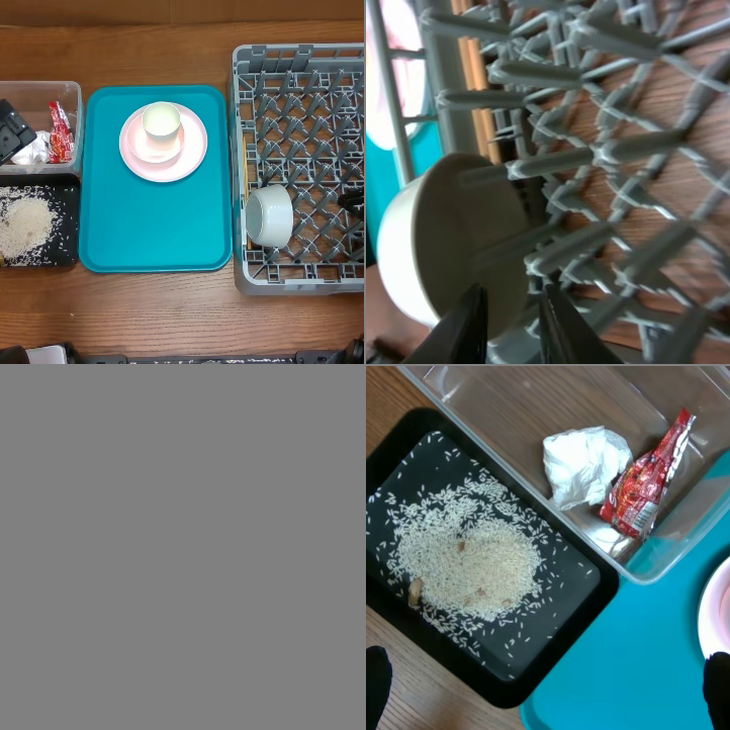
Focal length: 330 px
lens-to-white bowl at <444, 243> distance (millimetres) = 178
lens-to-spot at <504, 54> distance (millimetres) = 265
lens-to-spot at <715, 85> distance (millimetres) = 178
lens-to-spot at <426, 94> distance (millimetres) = 336
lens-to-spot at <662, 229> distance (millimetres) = 220
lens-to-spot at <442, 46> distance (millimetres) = 259
